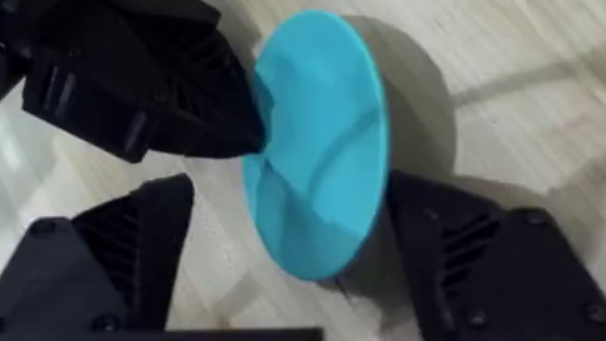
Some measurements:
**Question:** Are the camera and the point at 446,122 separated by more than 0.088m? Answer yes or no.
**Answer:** yes

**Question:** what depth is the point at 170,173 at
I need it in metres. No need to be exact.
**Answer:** 0.29

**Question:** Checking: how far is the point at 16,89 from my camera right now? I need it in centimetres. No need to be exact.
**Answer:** 37

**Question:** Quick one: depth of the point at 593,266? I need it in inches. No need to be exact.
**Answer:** 7

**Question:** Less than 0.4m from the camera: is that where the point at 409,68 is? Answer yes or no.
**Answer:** yes

